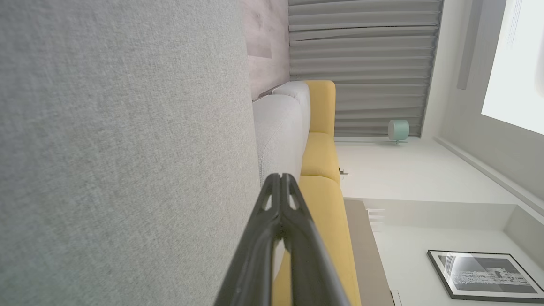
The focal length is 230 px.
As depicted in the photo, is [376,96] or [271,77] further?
[376,96]

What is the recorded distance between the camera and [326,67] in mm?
3465

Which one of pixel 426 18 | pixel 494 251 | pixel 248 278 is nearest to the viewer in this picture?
pixel 248 278

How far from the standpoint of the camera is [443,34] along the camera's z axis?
2958 mm

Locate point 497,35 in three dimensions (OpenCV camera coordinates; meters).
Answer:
(2.467, -1.289, 2.337)

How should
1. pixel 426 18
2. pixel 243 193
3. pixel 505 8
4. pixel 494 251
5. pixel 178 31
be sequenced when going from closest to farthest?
1. pixel 178 31
2. pixel 243 193
3. pixel 494 251
4. pixel 505 8
5. pixel 426 18

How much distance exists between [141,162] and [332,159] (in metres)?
2.028

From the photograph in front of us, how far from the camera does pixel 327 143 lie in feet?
8.077

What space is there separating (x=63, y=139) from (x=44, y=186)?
0.079 feet

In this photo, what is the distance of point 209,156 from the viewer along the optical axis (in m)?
0.250

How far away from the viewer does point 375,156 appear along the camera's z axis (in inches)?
113.42

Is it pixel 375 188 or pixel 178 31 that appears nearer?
pixel 178 31

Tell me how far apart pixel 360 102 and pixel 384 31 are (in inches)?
39.05

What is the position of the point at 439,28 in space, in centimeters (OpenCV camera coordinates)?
(223.5, -167.2, 296.1)

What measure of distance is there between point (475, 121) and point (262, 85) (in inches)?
102.68

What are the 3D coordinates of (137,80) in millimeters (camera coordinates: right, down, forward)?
(-91, -49, 157)

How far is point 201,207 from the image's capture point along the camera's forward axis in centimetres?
23.0

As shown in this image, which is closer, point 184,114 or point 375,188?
point 184,114

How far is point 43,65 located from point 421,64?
157.06 inches

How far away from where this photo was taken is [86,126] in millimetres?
124

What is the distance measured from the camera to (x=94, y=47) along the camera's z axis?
0.424 feet

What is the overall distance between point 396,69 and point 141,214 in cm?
385.1

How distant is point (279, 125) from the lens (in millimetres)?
921
